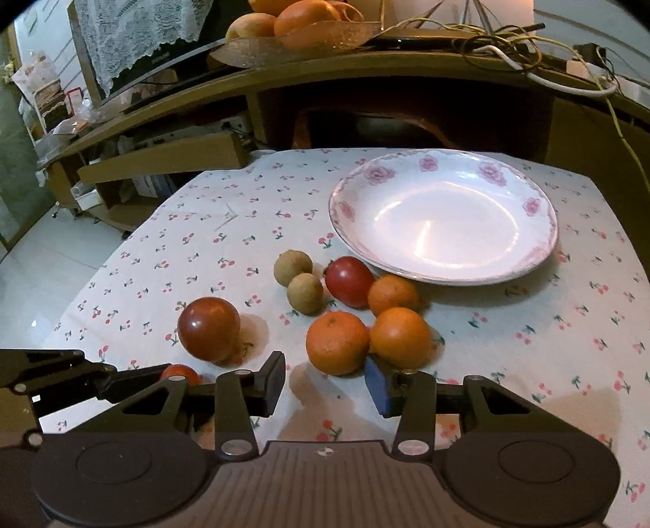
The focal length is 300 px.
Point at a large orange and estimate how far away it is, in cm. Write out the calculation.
Pixel: (337, 340)
Endpoints: (337, 311), (337, 375)
Size in pixels = 375 - 311 = 64 px
True size ~ 3.4 cm
Depth = focal length * true size / size in pixels = 300 * 3.4 / 64 = 15.9 cm
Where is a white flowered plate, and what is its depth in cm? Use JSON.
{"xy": [438, 217], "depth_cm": 23.7}
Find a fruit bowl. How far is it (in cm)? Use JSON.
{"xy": [328, 37], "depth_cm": 26.0}
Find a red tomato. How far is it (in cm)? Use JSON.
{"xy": [348, 277], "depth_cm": 18.8}
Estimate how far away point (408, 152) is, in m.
0.270
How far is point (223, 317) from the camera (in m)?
0.172
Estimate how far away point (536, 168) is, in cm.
27.6
